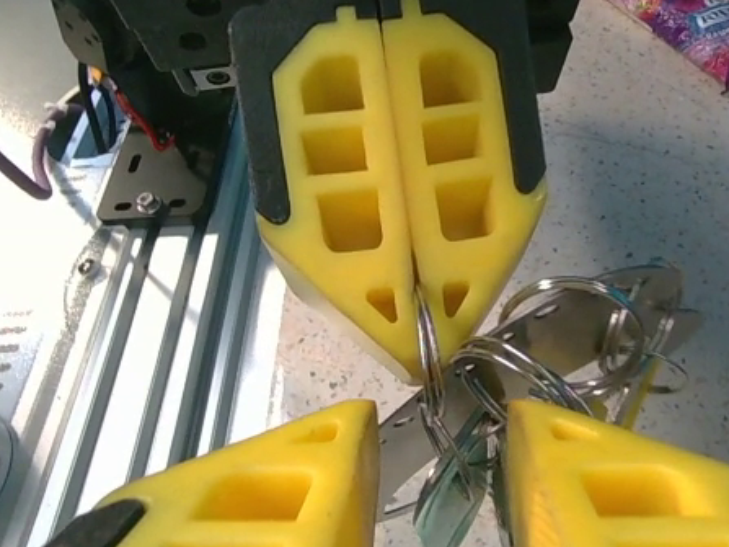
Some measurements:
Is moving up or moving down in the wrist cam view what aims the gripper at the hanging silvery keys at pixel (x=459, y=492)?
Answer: down
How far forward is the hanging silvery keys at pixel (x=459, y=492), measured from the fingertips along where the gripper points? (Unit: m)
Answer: 0.014 m
